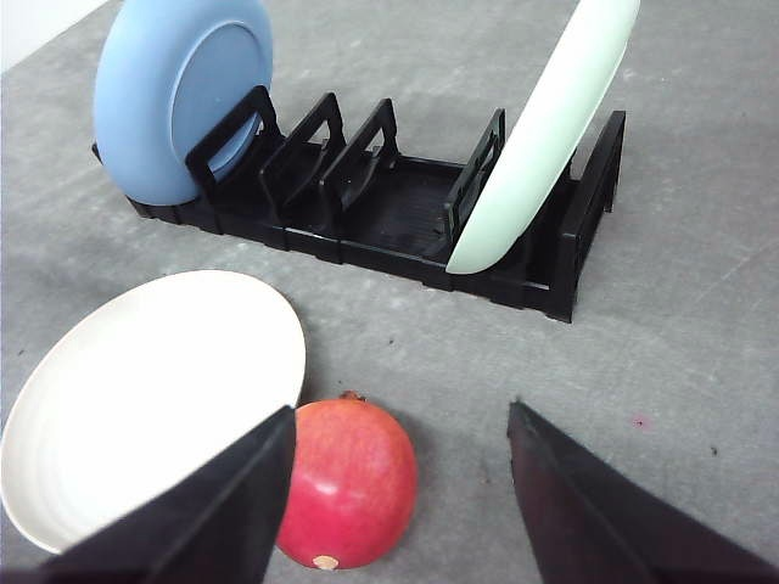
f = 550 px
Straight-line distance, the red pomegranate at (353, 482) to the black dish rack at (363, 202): 25.8 cm.
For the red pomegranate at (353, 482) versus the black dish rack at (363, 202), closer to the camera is the red pomegranate.
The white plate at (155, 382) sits 38.7 cm from the camera.
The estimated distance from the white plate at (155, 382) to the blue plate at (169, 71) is 21.2 cm.
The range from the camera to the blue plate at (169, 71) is 36.7 cm.
